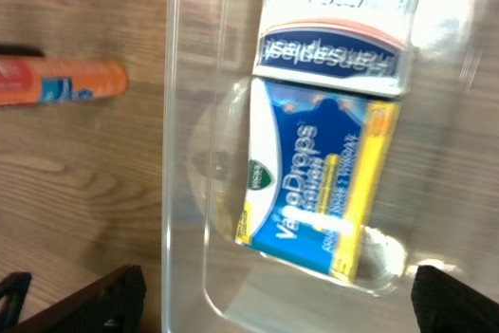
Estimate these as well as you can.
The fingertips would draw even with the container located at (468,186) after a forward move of 9 cm.
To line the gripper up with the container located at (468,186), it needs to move 12 cm right.
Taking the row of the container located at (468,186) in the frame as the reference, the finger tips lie below it.
